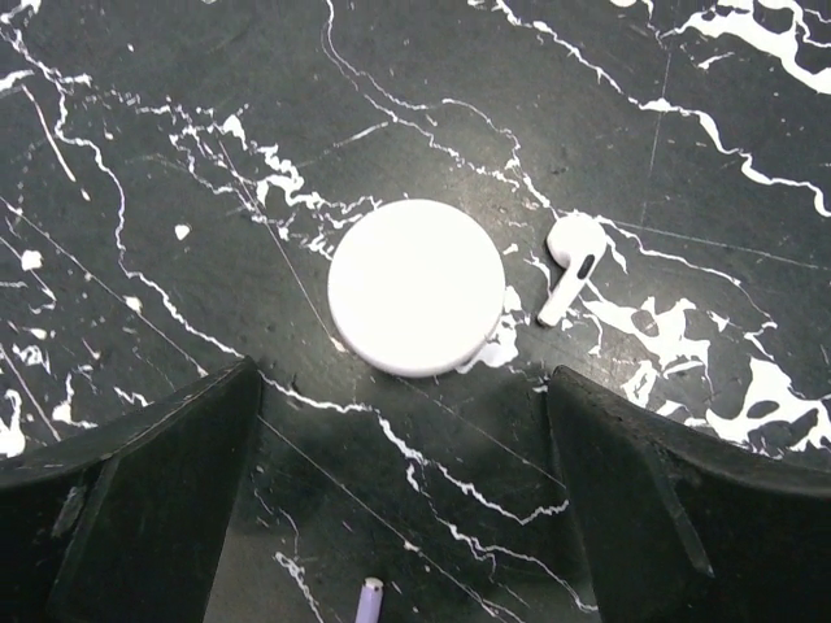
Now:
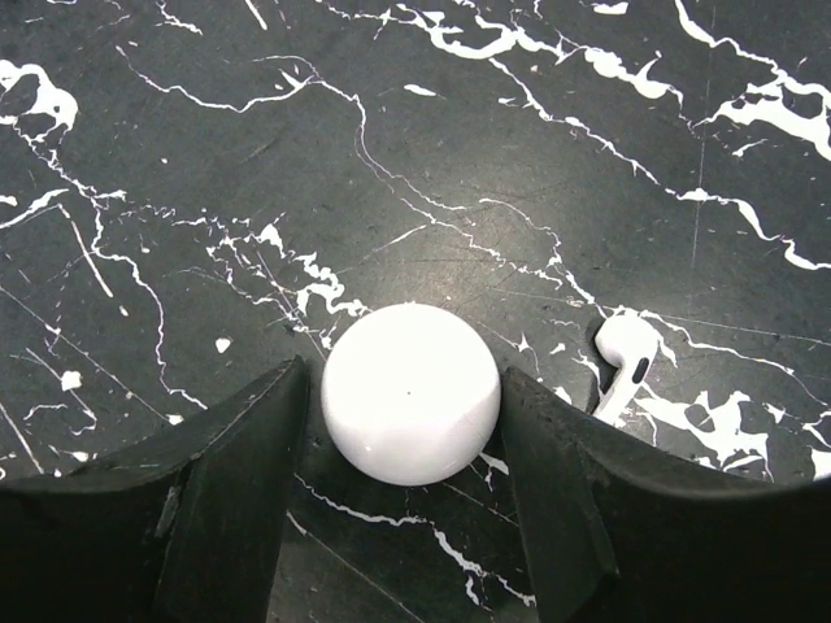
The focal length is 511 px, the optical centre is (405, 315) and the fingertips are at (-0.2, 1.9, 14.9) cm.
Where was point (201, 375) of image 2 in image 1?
[160, 260]
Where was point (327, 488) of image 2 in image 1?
[277, 374]
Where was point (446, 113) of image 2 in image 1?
[414, 12]
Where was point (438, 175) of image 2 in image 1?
[402, 74]
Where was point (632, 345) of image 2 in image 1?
[581, 246]
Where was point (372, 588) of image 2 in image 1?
[316, 470]
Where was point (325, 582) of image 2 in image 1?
[271, 462]
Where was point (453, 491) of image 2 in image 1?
[400, 382]
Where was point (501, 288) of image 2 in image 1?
[458, 188]
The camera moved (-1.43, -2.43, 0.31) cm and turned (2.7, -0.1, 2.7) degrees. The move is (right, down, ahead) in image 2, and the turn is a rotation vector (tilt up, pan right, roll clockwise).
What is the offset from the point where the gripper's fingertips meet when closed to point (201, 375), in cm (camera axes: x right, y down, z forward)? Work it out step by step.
Match in image 1: (160, 260)
Lens distortion: small
With the camera's turn undone = (160, 260) rotated by (-2.7, 0.1, -2.7) degrees = (160, 296)
Shift in y = 296 − 375 = -79 px
Pixels from centre = 296 − 315 = -19 px
Depth = (focal length × move down − pixels from centre × move ahead) / shift = (511 × (-2.43) − (-19) × 0.31) / (-79) = (-1241.73 − (-5.89)) / (-79) = -1235.84 / (-79) = 15.6 cm
Right of the camera = (x − centre x) × depth / focal length = (201 − 405) × 15.6 / 511 = -6.2 cm
Down from the camera = (y − centre y) × depth / focal length = (375 − 315) × 15.6 / 511 = 1.8 cm
From the fingertips = (right, down, depth) − fingertips = (-6.2, 1.8, 15.6) − (-0.2, 1.9, 14.9) = (-6.0, -0.1, 0.7) cm
Would closing now pinch that exact spot? no
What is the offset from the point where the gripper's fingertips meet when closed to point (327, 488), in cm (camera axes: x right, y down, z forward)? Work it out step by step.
Match in image 1: (277, 374)
Lens distortion: small
With the camera's turn undone = (277, 374) rotated by (-2.7, 0.1, -2.7) degrees = (281, 405)
Shift in y = 405 − 488 = -83 px
Pixels from centre = 405 − 315 = 90 px
Depth = (focal length × move down − pixels from centre × move ahead) / shift = (511 × (-2.43) − 90 × 0.31) / (-83) = (-1241.73 − 27.9) / (-83) = -1269.63 / (-83) = 15.3 cm
Right of the camera = (x − centre x) × depth / focal length = (327 − 405) × 15.3 / 511 = -2.3 cm
Down from the camera = (y − centre y) × depth / focal length = (488 − 315) × 15.3 / 511 = 5.2 cm
From the fingertips = (right, down, depth) − fingertips = (-2.3, 5.2, 15.3) − (-0.2, 1.9, 14.9) = (-2.1, 3.3, 0.4) cm
Would closing now pinch that exact spot? no
